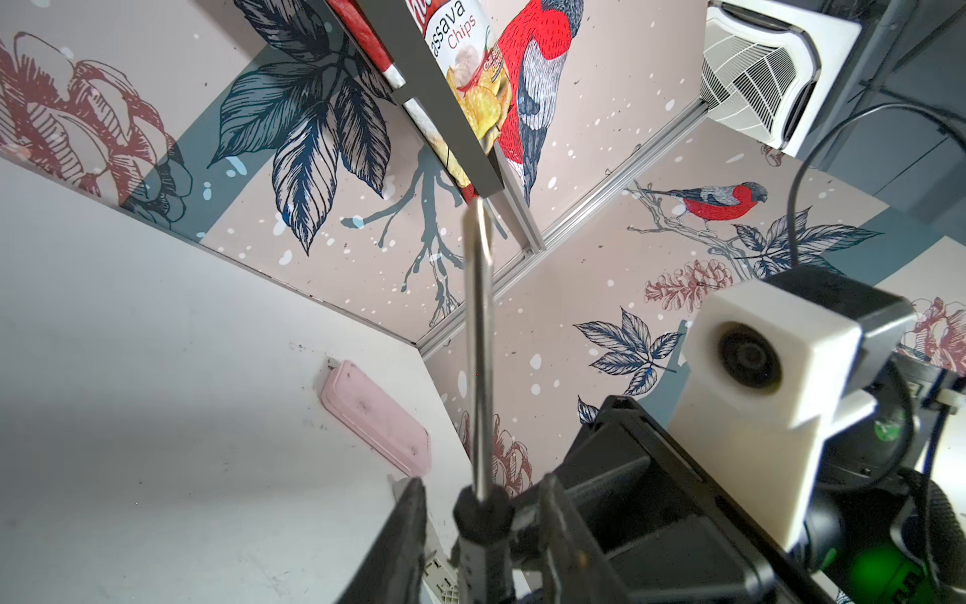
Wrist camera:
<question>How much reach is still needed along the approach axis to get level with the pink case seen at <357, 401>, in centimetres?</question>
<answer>30.5 centimetres.</answer>
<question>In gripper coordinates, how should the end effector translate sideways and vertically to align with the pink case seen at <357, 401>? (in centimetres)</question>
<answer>16.9 centimetres left, 25.3 centimetres down.</answer>
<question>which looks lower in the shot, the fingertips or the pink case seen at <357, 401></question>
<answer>The fingertips.</answer>
